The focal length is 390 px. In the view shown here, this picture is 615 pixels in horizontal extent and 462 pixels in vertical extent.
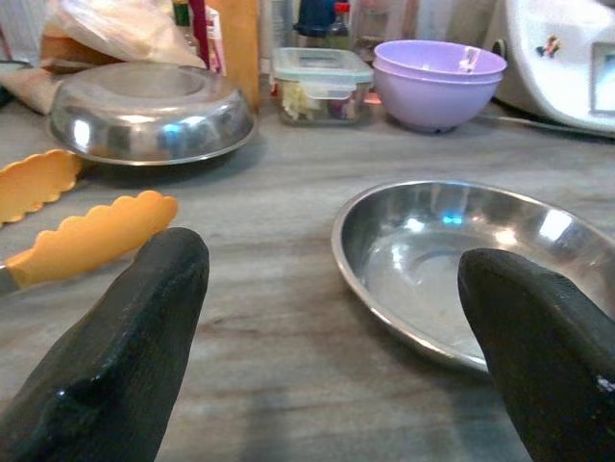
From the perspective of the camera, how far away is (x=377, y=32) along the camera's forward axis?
50.8 centimetres

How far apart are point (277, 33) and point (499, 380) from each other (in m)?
0.633

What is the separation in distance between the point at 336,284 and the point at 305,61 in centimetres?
32.1

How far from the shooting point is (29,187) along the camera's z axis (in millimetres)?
258

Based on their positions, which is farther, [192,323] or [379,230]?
[379,230]

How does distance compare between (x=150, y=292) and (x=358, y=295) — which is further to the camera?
(x=358, y=295)

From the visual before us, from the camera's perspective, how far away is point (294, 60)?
0.445 meters

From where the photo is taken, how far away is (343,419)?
0.153 metres

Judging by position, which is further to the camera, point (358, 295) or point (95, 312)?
point (358, 295)

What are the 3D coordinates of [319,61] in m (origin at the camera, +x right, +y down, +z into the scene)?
(0.008, -0.193, 0.454)

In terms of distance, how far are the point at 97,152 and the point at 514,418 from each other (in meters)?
0.305

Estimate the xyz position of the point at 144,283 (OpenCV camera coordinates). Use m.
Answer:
(-0.031, 0.010, 0.071)

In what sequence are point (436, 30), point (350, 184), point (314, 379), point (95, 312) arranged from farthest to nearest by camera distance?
point (436, 30) → point (350, 184) → point (314, 379) → point (95, 312)

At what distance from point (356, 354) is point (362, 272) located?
0.047 metres

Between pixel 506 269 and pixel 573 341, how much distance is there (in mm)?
23

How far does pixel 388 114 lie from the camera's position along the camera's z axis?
1.618 feet

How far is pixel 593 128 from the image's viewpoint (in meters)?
0.436

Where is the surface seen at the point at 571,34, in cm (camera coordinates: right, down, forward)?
(29.2, -21.9, 44.5)

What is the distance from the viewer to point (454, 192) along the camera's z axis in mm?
259

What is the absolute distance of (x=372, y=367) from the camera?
0.174m

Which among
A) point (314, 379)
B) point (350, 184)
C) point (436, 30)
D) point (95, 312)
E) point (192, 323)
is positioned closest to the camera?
point (95, 312)

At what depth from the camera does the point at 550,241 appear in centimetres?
23.1

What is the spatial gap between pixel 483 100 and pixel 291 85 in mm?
204
